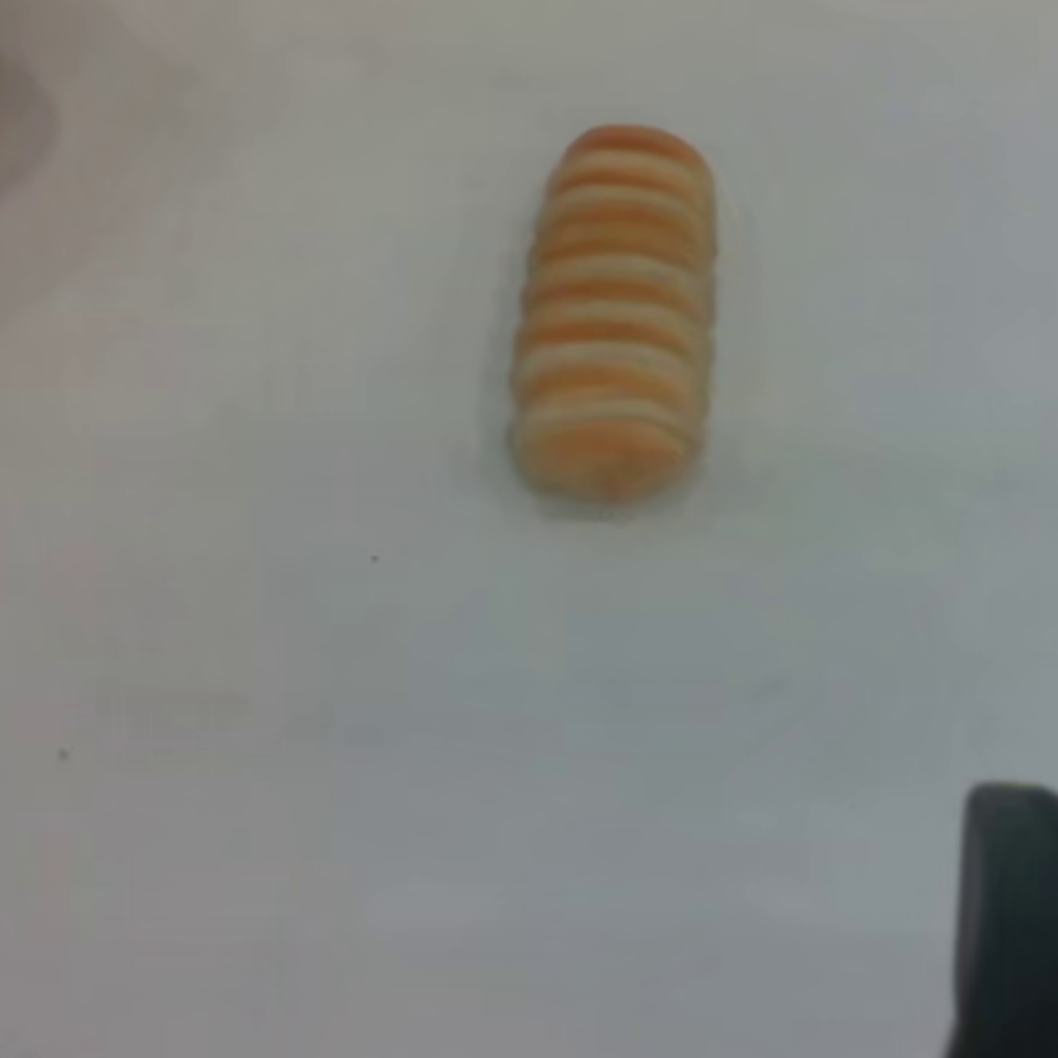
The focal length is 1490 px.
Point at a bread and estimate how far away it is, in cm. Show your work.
Pixel: (611, 370)
Edges: (523, 309), (710, 320)
Span in the image = sqrt((710 - 523)**2 + (320 - 309)**2) = 187 px
True span ~ 6.1 cm
Depth = focal length * true span / span in the image = 1490 * 6.1 / 187 = 48.6 cm
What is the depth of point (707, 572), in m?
0.476
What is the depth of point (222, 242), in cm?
52.9
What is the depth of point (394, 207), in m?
0.543
